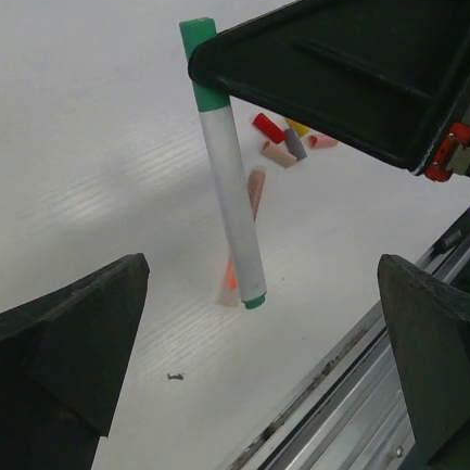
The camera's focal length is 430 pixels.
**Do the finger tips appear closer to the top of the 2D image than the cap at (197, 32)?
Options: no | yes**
no

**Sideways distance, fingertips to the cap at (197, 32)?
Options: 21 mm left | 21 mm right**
21 mm left

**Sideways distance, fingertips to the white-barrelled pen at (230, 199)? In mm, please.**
13 mm left.

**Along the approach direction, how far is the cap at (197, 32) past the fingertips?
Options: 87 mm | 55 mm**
55 mm

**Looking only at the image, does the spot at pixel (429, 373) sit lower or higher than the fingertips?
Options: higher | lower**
lower

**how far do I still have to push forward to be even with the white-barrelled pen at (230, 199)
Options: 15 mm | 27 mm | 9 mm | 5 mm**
27 mm

